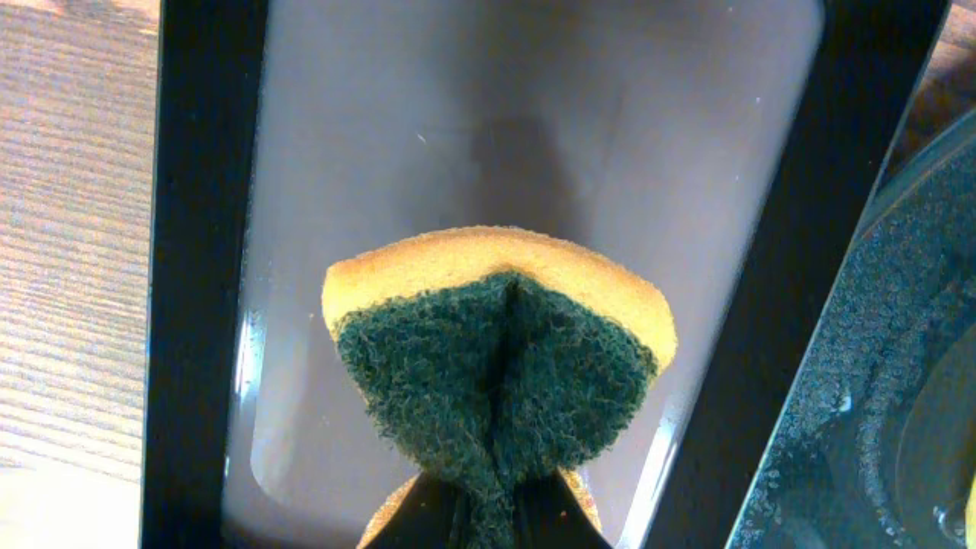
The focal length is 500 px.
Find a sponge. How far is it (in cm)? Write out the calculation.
Pixel: (507, 340)
Opposite edges: (421, 236), (593, 456)
Apparent size = √((593 - 421)² + (456 - 236)²) = 279 px
Real size ≈ 4.6 cm
Distance = focal length × real size / apparent size = 500 × 4.6 / 279 = 8.2 cm
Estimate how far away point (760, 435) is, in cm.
15.0
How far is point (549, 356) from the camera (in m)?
0.078
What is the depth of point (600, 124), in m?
0.162
